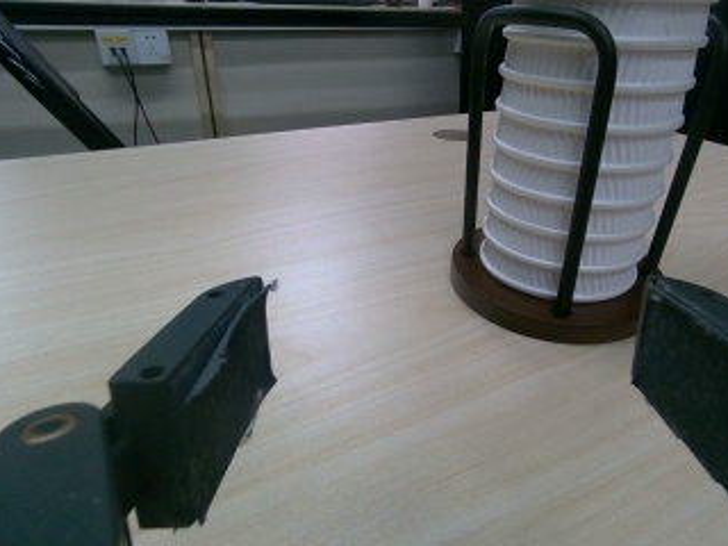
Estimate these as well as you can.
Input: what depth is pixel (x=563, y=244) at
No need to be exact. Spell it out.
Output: twenty centimetres
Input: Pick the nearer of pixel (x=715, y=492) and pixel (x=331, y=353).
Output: pixel (x=715, y=492)
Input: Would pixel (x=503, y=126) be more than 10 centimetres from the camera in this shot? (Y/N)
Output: Y
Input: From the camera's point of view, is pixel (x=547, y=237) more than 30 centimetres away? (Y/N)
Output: N
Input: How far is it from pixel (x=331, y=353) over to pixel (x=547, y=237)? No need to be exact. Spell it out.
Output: ten centimetres
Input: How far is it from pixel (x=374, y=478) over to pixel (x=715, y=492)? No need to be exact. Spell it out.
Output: eleven centimetres
